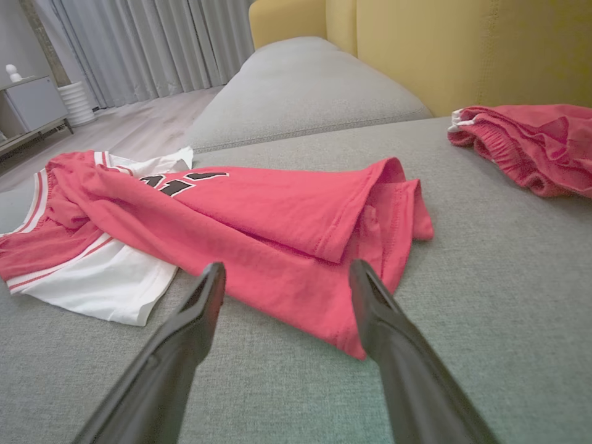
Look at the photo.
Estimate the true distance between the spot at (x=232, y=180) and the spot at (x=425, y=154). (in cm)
19.6

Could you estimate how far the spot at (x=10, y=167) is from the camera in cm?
211.9

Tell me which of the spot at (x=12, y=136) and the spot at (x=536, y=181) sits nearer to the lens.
spot at (x=536, y=181)

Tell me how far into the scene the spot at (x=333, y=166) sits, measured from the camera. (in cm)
32.2

